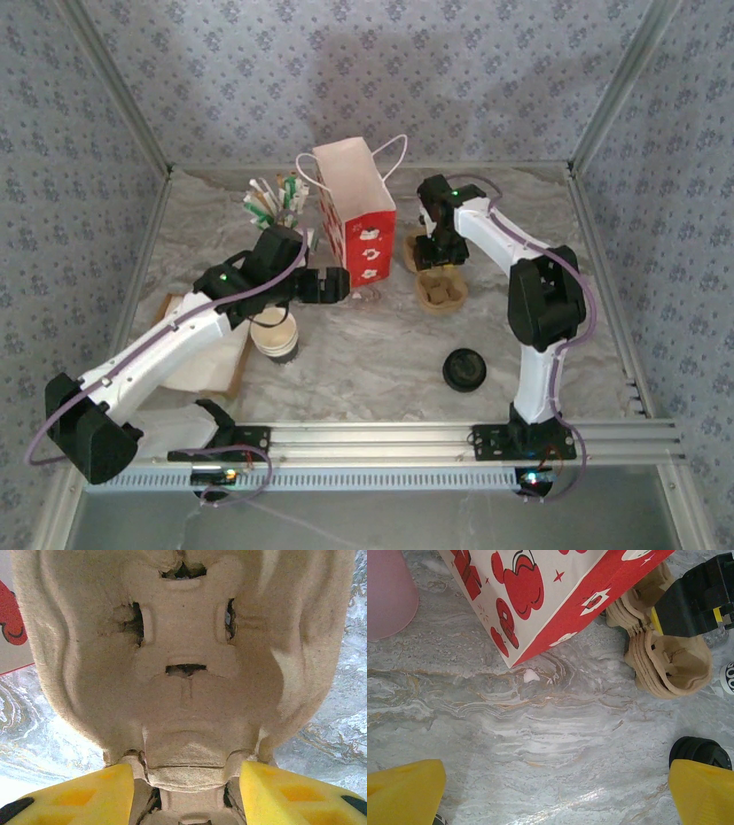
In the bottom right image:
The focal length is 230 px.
Input: Is the bag at [539, 601] less than 0.18 m from the gripper's fingertips?
1. No
2. Yes
Output: 2
Input: Move the end effector until it points at the pink cup at [387, 593] — how far in each direction, sideways and vertical?
1. left: 0.149 m and down: 0.062 m
2. left: 0.149 m and up: 0.062 m
3. right: 0.149 m and up: 0.062 m
4. right: 0.149 m and down: 0.062 m
Output: 2
Input: what's the side-to-side gap from the fingers to the carrier at [671, 664]
1. left: 0.177 m
2. right: 0.177 m
Output: 2
